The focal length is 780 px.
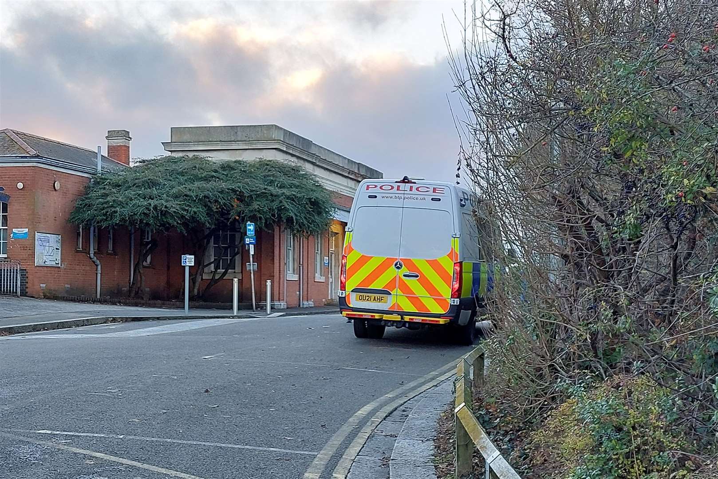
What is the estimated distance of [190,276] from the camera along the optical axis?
30.6 m

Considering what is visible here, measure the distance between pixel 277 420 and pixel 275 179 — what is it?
20.9 m

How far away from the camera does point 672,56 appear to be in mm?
4477

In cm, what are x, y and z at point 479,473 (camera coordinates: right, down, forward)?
(83, 162, 539)

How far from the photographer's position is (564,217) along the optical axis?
5.83 m

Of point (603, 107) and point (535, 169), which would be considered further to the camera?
point (535, 169)

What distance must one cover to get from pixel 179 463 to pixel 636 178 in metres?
3.94

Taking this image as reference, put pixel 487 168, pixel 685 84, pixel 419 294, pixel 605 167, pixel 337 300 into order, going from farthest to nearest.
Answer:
pixel 337 300
pixel 419 294
pixel 487 168
pixel 605 167
pixel 685 84

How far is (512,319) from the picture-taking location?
650 centimetres

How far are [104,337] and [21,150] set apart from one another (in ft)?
43.3

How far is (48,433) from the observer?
670 cm

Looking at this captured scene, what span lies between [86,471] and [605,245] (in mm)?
4067

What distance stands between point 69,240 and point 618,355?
77.2ft

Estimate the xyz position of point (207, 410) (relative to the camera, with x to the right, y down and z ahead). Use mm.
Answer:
(-1530, 1736, 7898)

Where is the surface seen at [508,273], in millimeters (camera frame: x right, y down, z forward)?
(1256, 285, 6543)

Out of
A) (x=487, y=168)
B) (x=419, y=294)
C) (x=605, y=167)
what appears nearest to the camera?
(x=605, y=167)

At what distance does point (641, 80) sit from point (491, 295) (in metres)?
3.18

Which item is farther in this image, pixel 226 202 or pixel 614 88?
pixel 226 202

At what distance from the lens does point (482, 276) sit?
370 inches

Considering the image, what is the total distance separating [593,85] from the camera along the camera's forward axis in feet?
15.7

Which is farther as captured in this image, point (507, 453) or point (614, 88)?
point (507, 453)

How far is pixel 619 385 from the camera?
16.4 ft

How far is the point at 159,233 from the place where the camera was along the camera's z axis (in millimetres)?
30359
